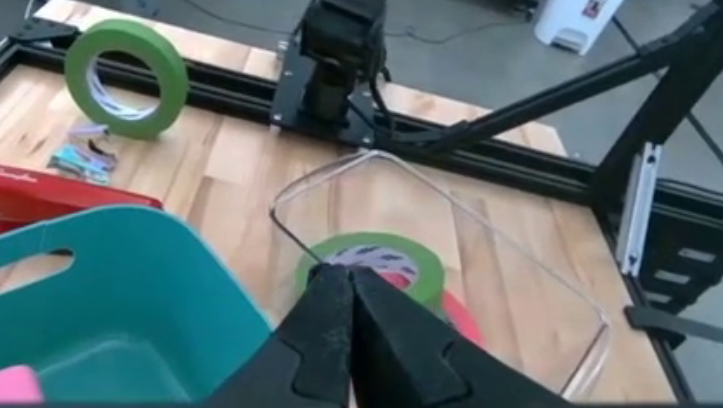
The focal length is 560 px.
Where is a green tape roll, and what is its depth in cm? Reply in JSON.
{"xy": [115, 35], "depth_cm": 53.1}
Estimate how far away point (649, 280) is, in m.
0.761
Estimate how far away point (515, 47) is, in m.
3.386
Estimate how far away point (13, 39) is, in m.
0.653
